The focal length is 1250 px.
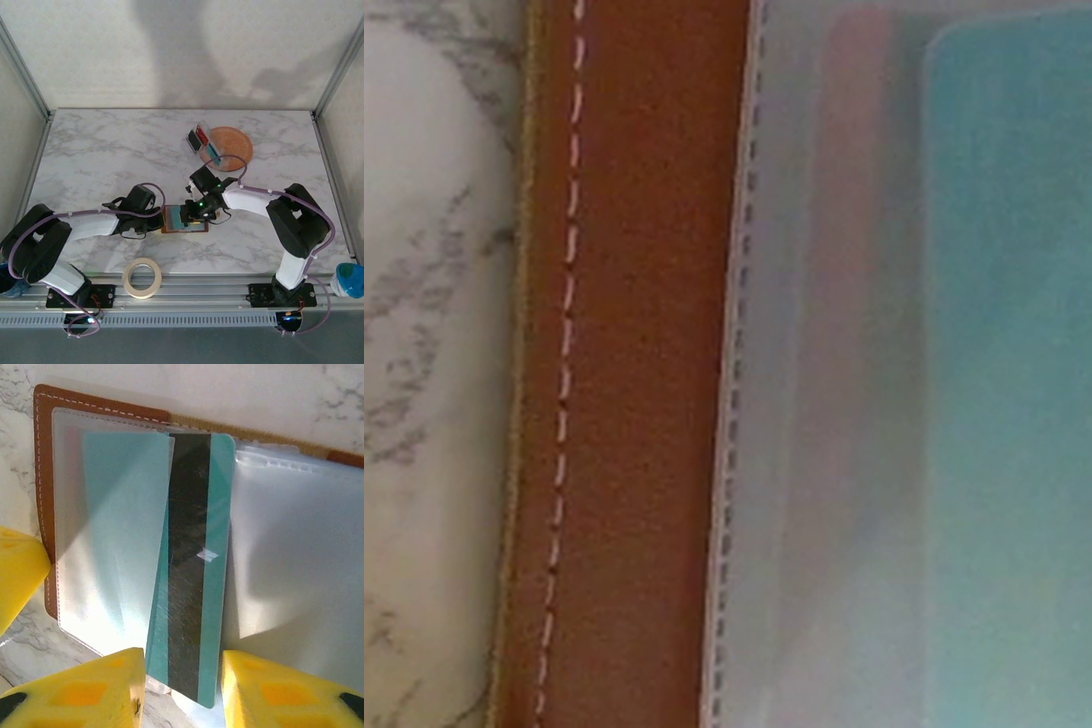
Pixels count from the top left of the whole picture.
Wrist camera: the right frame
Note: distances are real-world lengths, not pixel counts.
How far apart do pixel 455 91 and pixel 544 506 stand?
28mm

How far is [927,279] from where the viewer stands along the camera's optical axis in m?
0.101

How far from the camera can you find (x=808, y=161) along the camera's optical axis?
9.3 cm

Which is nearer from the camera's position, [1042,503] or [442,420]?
[442,420]

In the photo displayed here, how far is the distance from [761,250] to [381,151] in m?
0.029

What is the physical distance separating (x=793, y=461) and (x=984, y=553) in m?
0.023

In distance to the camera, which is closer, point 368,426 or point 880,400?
point 368,426

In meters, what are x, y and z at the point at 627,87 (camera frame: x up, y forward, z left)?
(0.018, 0.083, 0.007)

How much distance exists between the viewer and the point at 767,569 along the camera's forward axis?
97 millimetres

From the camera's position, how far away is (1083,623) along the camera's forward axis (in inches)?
4.67

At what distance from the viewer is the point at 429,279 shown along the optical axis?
0.262ft

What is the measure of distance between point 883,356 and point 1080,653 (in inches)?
1.52

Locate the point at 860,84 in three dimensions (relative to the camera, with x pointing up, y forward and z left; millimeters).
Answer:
(20, 94, -9)

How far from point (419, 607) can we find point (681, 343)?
0.086 ft

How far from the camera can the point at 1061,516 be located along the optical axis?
0.374 ft

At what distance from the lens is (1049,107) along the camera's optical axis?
104 millimetres

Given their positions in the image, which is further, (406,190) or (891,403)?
(891,403)

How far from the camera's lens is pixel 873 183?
0.096m

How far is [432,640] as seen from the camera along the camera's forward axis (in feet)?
0.280

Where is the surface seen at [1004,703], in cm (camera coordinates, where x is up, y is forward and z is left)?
(-3.0, 11.5, -2.4)

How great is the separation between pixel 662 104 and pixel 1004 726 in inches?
2.56
